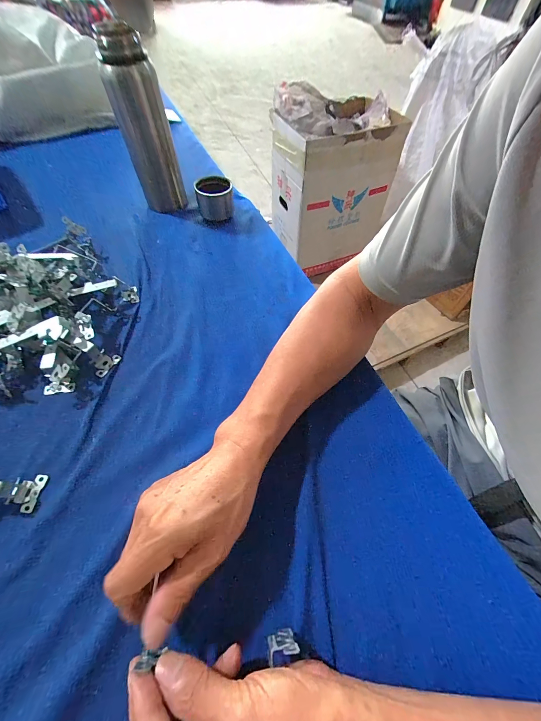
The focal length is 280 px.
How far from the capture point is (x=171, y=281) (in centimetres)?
42.2

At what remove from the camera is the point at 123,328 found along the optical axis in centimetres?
37.6

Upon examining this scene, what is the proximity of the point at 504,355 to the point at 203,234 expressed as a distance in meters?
0.45

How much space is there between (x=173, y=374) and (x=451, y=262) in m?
0.31

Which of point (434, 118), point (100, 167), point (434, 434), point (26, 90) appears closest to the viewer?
point (434, 434)

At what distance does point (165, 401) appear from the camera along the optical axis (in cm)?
32.1

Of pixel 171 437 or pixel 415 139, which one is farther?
pixel 415 139

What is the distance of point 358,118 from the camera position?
104.9cm

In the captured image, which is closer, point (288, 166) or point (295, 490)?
point (295, 490)

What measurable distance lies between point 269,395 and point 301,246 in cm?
102.0

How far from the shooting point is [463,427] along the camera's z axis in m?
0.37

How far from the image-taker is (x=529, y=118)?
0.527 feet

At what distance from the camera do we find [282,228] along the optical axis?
1.24 meters

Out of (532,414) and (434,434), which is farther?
(434,434)

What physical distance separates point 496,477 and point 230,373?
327mm

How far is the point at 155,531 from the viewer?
0.19 metres

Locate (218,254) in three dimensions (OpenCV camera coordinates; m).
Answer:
(-0.084, -0.173, 0.458)

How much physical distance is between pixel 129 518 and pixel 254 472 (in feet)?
0.41

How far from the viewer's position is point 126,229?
0.48m

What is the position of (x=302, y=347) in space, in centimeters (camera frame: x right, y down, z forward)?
(3.3, -1.4, 28.7)

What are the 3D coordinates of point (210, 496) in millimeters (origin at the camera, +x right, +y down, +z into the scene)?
(-44, 101, 209)

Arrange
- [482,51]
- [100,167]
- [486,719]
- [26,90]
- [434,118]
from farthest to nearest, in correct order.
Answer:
[434,118]
[482,51]
[26,90]
[100,167]
[486,719]

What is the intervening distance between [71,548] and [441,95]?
5.374ft
